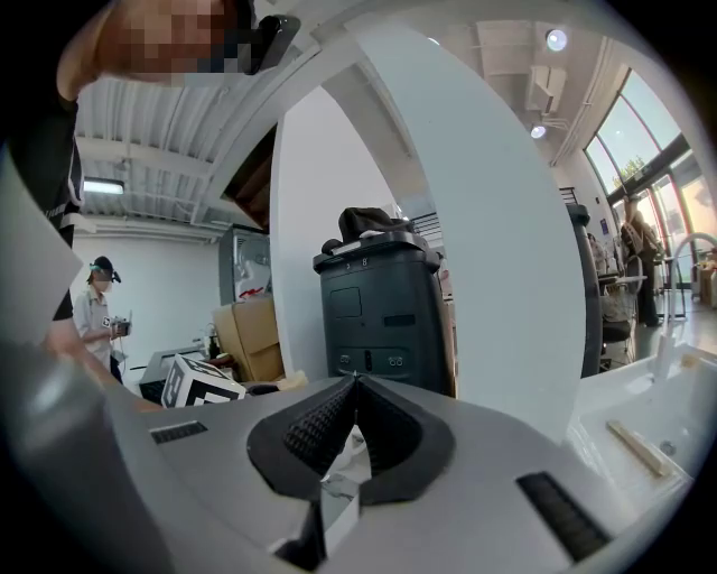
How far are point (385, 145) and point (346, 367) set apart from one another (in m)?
6.145

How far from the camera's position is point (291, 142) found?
0.929 meters

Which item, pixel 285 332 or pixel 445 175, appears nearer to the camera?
pixel 445 175

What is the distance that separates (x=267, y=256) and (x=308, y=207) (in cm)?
87.5

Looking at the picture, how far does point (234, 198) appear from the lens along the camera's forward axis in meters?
1.759

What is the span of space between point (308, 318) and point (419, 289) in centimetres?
62.3

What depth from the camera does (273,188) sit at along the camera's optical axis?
86.7 centimetres

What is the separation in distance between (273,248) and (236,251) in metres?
0.874

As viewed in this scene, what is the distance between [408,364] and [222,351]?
107.9cm

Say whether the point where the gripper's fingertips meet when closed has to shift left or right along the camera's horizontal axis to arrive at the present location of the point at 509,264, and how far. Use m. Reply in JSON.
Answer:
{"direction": "right", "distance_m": 0.211}

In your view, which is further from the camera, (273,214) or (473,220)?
(273,214)

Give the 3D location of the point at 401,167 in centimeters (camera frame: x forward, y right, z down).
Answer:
(493.0, 142.7, -419.6)

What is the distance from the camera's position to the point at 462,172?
210 mm

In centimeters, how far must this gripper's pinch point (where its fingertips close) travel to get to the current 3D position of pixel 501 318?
22.1

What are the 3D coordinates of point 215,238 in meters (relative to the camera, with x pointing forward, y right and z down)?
(2.353, -2.511, -0.916)

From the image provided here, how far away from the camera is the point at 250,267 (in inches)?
57.58

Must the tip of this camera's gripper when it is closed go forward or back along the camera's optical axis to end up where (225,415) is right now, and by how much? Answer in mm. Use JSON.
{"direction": "back", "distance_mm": 61}

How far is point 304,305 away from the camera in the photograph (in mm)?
912

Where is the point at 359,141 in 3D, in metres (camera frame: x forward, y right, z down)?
(2.039, -0.010, -2.219)

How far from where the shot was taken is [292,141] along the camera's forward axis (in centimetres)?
93.9

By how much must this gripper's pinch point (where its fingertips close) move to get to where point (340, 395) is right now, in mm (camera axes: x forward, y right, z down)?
(-16, -5, 9)

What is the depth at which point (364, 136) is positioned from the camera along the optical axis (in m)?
3.794

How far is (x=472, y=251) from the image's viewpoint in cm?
21.3

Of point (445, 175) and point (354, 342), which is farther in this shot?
point (354, 342)

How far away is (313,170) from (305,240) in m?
0.615

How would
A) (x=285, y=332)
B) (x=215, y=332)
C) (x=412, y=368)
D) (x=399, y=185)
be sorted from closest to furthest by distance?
(x=412, y=368) < (x=285, y=332) < (x=215, y=332) < (x=399, y=185)

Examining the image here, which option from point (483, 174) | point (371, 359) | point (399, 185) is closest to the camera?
point (483, 174)
